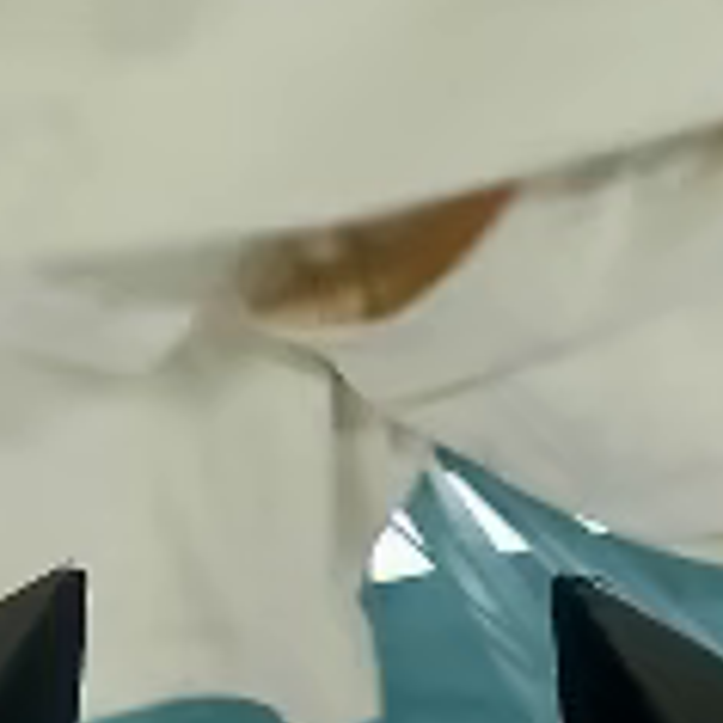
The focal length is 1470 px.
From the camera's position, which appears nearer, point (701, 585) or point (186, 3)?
point (186, 3)

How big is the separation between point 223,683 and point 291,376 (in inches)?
3.30

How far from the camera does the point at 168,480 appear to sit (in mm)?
343

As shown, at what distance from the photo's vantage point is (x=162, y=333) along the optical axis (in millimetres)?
315

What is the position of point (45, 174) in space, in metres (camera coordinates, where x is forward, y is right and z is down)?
(0.292, -0.063, -0.037)

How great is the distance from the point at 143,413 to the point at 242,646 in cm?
7.1

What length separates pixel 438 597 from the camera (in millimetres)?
387

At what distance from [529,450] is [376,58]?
0.112 metres

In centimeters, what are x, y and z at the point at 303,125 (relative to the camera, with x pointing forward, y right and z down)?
(30.7, -1.2, -4.9)

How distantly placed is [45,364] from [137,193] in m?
0.049

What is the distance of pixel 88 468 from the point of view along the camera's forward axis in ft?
1.094

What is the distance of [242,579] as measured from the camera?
1.185ft

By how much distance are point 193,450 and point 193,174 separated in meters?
0.073

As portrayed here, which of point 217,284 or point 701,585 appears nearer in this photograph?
point 217,284

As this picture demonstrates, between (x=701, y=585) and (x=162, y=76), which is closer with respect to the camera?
(x=162, y=76)

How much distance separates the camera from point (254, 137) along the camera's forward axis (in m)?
0.303

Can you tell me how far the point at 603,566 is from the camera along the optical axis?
0.405 m

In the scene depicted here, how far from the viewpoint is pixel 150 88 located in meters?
0.300

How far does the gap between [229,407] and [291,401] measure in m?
0.014

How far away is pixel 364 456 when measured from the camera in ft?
1.181

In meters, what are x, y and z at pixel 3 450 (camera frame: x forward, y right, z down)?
(0.324, -0.079, 0.020)
